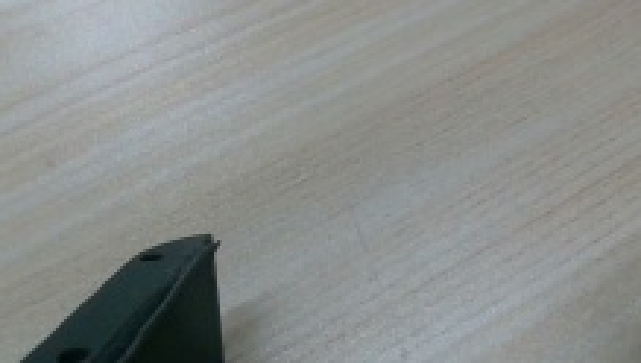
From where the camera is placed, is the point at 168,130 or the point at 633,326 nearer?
the point at 633,326

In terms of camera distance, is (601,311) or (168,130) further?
(168,130)

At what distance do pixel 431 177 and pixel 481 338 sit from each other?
34mm

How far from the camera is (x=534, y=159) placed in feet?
0.402

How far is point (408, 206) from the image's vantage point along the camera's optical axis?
0.391ft

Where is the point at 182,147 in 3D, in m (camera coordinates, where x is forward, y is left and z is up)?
(0.131, 0.027, 0.006)

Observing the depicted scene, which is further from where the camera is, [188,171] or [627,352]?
[188,171]

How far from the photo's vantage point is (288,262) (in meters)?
0.115

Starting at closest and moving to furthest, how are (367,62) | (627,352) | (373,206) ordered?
1. (627,352)
2. (373,206)
3. (367,62)

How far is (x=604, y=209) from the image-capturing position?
115 mm

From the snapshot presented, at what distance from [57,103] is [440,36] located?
0.083 meters

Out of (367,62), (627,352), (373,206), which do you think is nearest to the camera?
(627,352)

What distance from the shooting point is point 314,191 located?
0.123m

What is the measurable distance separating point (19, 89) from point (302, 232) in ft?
0.234

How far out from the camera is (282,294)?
0.367ft

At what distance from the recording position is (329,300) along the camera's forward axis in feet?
0.362

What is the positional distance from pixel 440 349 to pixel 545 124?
0.175 feet

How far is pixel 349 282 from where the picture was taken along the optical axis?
0.112 m

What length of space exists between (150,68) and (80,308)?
3.23 inches

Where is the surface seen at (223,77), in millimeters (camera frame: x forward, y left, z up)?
(141, 20, 22)

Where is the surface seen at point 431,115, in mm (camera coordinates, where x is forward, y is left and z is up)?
(131, -23, 13)

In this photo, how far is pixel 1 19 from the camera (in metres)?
0.157
